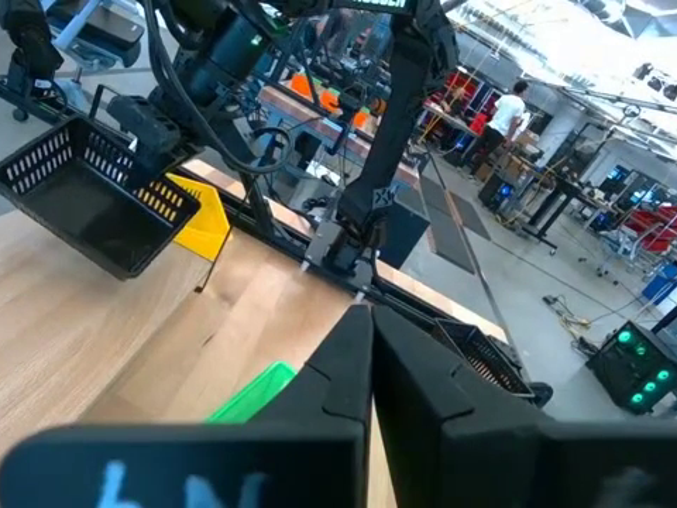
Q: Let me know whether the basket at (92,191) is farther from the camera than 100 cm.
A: no
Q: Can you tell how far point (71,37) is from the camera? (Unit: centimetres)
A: 209.7 cm
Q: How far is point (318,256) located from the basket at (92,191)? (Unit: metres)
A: 0.394 m
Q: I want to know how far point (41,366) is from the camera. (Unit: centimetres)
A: 33.8 cm
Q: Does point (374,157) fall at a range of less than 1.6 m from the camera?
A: yes
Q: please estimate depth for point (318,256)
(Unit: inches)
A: 31.0 in
